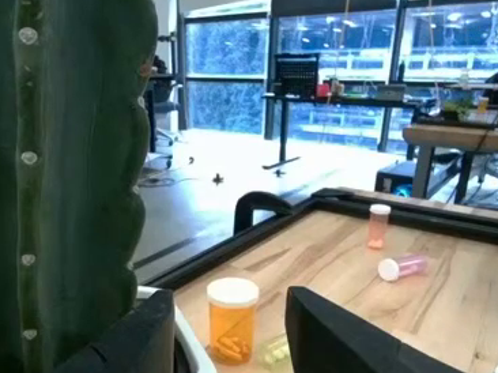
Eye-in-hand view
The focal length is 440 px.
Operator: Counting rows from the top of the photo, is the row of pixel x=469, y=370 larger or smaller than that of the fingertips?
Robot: Larger.
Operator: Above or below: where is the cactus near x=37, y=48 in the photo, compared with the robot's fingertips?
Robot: Above.
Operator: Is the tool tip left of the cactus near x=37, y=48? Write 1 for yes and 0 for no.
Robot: 0
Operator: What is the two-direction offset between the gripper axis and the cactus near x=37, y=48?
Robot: Left 4.8 cm, then up 6.1 cm.
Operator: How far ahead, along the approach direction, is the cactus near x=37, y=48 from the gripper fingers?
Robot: ~2.1 cm.
